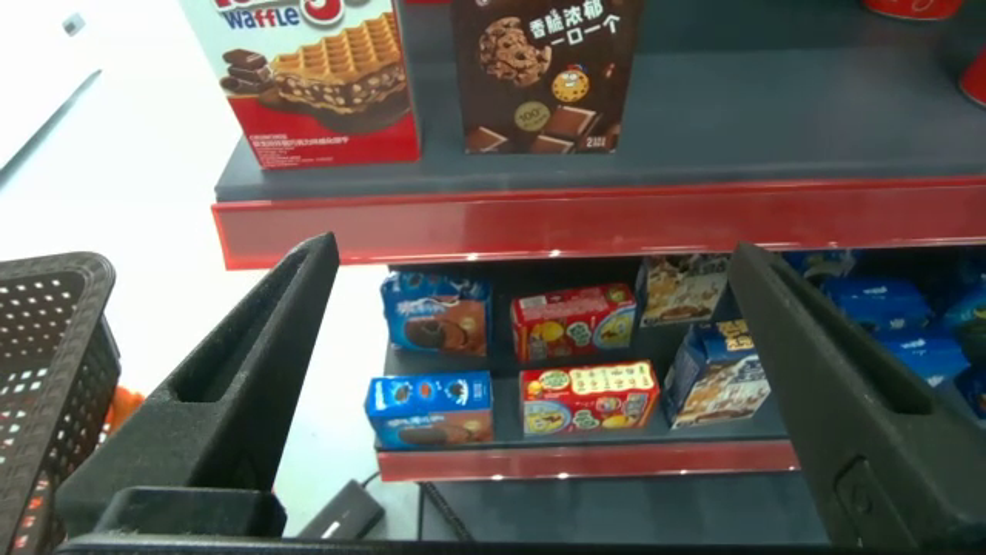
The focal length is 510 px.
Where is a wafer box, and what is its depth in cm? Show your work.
Position in the image: (305, 56)
Edges: (219, 85), (405, 74)
Apparent size = √((405 − 219)² + (85 − 74)²) = 186 px
Real size ≈ 8.8 cm
Depth = focal length × real size / apparent size = 510 × 8.8 / 186 = 24.1 cm
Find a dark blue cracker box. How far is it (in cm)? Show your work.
Position in the image: (429, 410)
Edges: (367, 414), (490, 407)
Apparent size = √((490 − 367)² + (414 − 407)²) = 123 px
Real size ≈ 12.1 cm
Depth = focal length × real size / apparent size = 510 × 12.1 / 123 = 50.2 cm
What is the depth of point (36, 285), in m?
0.314
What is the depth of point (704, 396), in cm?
50.1
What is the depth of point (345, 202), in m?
0.263
